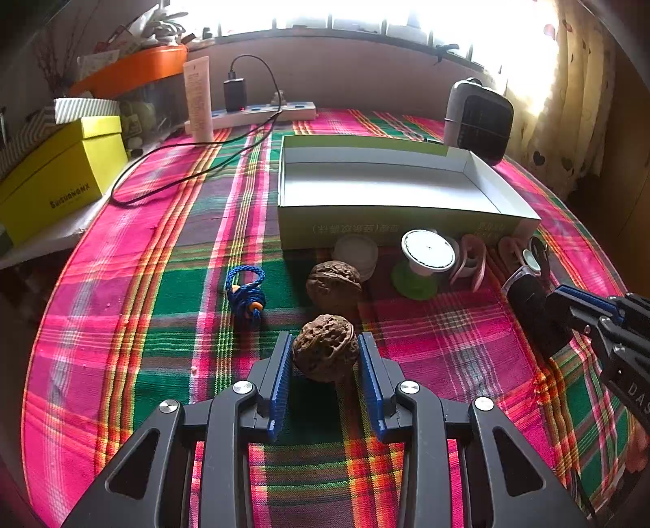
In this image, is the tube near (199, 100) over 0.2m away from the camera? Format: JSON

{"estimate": true}

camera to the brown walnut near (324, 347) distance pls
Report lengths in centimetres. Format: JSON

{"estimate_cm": 10.2}

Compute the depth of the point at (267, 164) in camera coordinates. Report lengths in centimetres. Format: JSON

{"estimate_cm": 26.0}

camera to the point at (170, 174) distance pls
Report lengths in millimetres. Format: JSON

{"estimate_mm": 255}

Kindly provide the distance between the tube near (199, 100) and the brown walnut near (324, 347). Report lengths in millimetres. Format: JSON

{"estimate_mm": 376}

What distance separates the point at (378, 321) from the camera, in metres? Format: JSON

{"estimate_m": 0.139}

